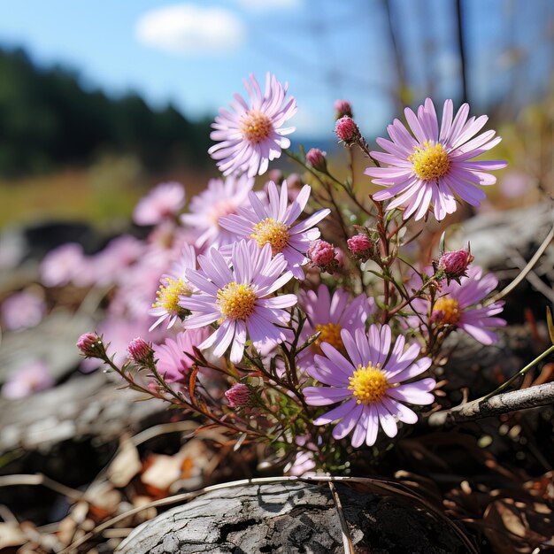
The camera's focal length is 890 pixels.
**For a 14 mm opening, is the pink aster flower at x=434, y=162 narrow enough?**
no

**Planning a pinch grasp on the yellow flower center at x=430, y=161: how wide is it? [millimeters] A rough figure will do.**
10 mm

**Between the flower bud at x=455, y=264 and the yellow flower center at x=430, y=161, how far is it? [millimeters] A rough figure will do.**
27 mm

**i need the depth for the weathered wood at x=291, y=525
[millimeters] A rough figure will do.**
222 mm

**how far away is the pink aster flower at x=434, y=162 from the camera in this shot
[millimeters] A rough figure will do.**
213 mm

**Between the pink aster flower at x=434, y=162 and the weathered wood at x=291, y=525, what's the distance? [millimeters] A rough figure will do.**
96 mm

